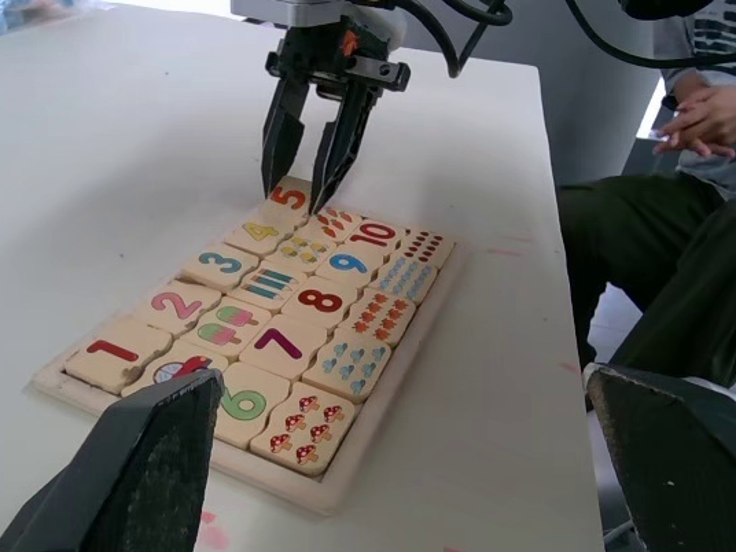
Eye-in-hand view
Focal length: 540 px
(1) Width of the tile near x=308, y=426 greater than 1.6 inches? (Y/N)
Solution: N
(2) From the camera's point of view, which is nearer: the puzzle board or the tile near x=308, y=426?
Solution: The tile
